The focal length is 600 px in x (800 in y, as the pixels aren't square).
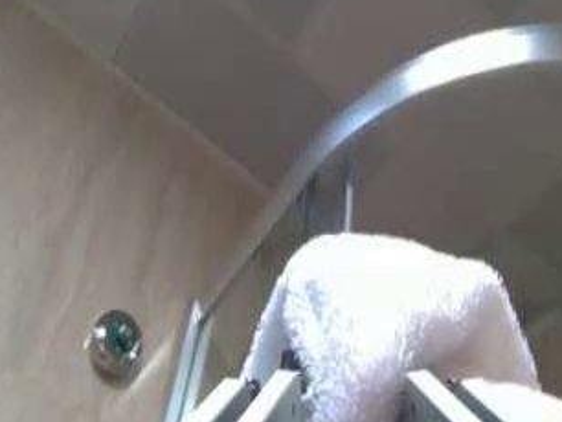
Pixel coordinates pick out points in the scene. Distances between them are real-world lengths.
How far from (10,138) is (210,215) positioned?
0.427 metres

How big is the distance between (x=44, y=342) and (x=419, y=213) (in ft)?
2.797

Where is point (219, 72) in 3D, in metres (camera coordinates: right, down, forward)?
(-0.134, -0.235, 1.343)

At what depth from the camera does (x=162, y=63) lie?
1.360 meters

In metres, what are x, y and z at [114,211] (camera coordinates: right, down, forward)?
(-0.333, 0.000, 1.232)

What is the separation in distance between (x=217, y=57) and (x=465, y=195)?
62.1 centimetres

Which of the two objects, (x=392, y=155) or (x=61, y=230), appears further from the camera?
(x=392, y=155)

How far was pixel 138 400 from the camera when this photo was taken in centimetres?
108.3

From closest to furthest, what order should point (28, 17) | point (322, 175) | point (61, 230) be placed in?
point (322, 175) → point (61, 230) → point (28, 17)

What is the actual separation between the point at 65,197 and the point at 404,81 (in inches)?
27.30

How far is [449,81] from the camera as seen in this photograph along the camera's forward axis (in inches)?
32.59

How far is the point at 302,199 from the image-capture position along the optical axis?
979mm

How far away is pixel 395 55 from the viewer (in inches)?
48.83

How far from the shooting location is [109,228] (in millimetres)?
1213

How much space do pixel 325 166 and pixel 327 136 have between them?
0.038 meters

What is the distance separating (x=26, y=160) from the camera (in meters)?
1.173

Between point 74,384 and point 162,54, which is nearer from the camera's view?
point 74,384

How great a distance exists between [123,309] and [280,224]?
13.14 inches

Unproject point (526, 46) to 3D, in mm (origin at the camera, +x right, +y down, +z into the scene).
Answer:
(337, -169, 792)

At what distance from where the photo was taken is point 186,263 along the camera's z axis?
127.8cm

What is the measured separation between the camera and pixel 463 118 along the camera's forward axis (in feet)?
4.224

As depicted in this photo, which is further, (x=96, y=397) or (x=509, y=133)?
(x=509, y=133)

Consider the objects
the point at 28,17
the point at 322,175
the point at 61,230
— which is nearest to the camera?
the point at 322,175
